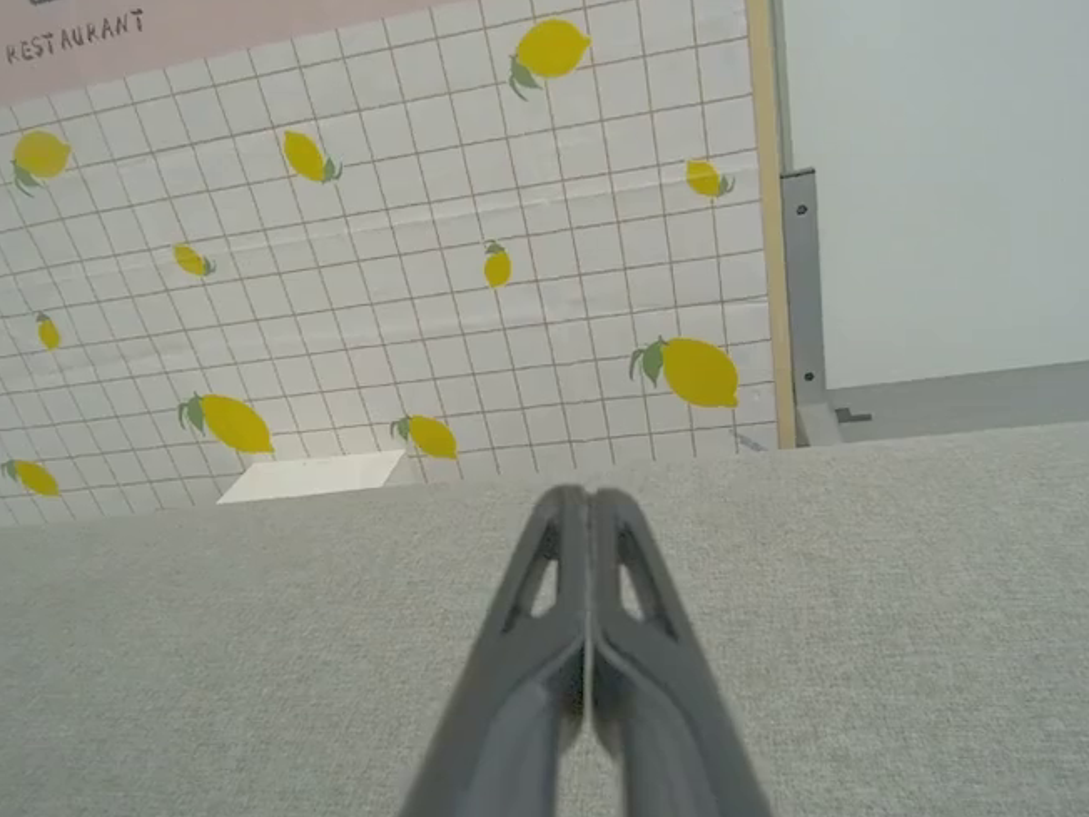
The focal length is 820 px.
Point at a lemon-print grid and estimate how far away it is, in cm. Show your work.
Pixel: (344, 326)
Endpoints: (231, 54), (311, 452)
Size in pixels = sqrt((311 - 231)^2 + (452 - 54)^2) = 406 px
True size: about 47.1 cm
Depth = focal length * true size / size in pixels = 820 * 47.1 / 406 = 95.1 cm
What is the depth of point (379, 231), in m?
0.92
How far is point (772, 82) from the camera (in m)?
0.79
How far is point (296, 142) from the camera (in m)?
0.89
